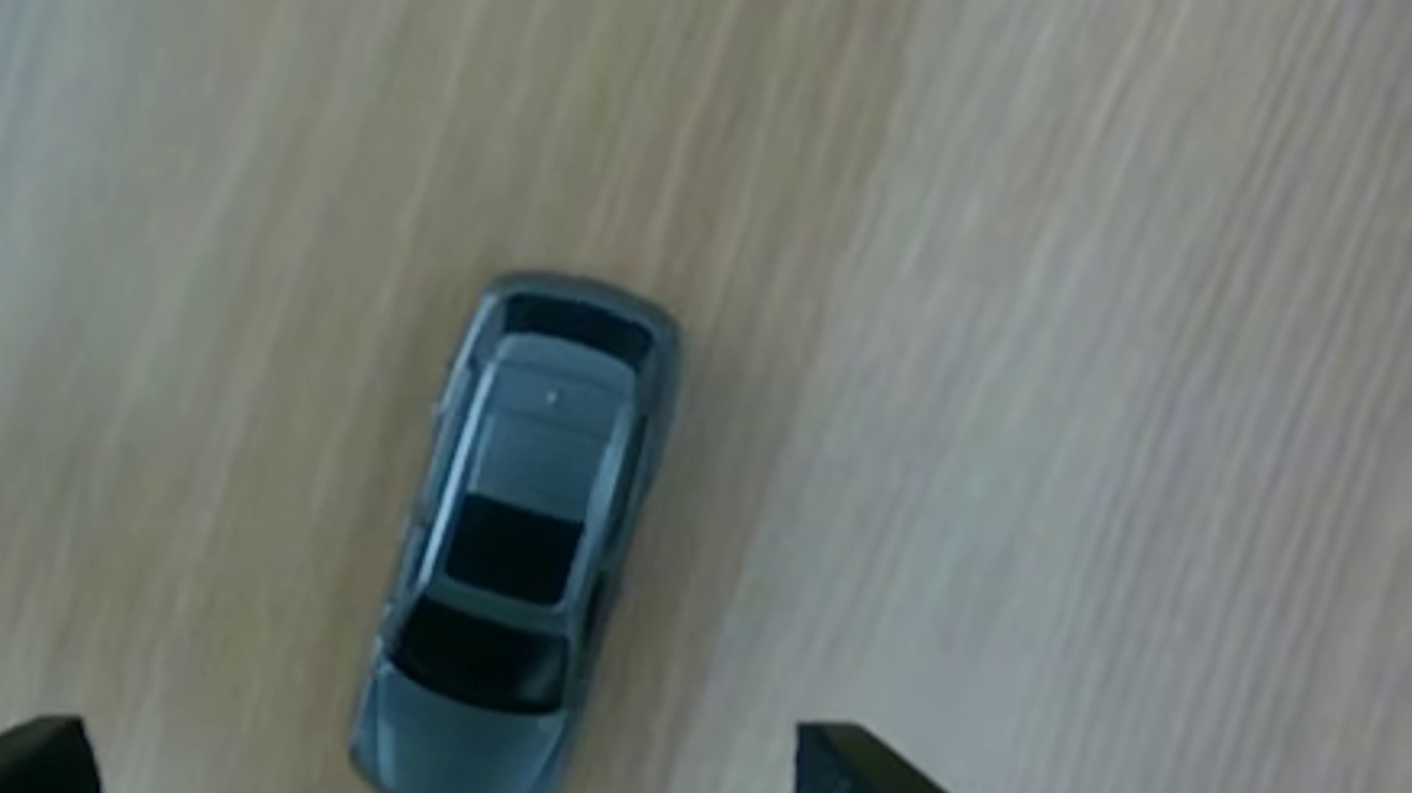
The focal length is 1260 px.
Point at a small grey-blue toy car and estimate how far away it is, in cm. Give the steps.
Pixel: (517, 549)
Edge pixels: (412, 522), (616, 583)
Apparent size = sqrt((616 - 412)**2 + (583 - 522)**2) = 213 px
Real size ~ 2.4 cm
Distance from the camera = focal length * real size / apparent size = 1260 * 2.4 / 213 = 14.2 cm
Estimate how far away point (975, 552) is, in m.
0.164
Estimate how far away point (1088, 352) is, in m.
0.163
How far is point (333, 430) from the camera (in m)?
0.157
